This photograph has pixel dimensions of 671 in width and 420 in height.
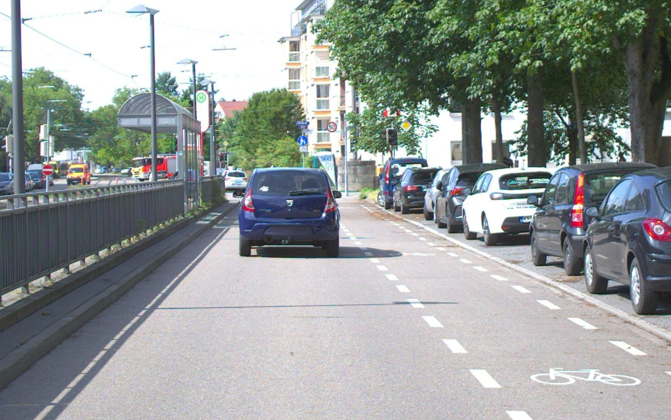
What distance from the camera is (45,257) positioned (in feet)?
50.4

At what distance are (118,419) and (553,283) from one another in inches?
456

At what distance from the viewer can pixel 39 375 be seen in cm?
1113

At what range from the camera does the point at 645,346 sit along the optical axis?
13.6 metres

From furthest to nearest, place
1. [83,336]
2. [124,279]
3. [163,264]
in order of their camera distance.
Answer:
1. [163,264]
2. [124,279]
3. [83,336]

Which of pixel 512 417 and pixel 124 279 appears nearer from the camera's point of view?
pixel 512 417

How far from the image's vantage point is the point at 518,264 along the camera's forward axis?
80.3ft

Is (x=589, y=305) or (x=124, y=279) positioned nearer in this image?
(x=589, y=305)

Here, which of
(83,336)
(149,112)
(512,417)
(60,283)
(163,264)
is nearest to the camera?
(512,417)

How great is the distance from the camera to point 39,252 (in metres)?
15.0

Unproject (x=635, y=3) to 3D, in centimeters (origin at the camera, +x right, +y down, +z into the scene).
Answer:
(499, -340, 2576)

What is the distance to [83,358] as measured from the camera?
12.0 m

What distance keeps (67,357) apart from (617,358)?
14.6ft

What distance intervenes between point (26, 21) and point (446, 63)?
97.0 feet

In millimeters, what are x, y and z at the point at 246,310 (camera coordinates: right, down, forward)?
(-942, 1050, 16301)

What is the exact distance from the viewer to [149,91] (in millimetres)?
38100

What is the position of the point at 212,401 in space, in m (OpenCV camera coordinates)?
(-0.80, 1.23, 10.06)

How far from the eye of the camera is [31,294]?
15045mm

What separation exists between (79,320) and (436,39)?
31862mm

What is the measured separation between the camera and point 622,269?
1735cm

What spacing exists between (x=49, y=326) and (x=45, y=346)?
4.75 feet

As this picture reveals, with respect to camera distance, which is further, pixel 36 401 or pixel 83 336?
pixel 83 336

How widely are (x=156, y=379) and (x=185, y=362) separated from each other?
34.4 inches
